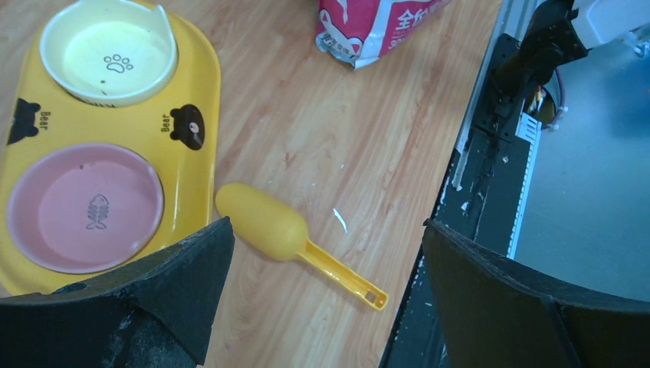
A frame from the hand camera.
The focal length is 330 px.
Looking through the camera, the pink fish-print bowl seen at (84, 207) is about 33.7 centimeters away.
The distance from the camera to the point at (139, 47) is 38.4 centimeters.
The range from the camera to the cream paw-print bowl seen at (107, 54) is 37.4 centimeters.
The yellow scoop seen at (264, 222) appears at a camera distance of 35.9 centimeters.
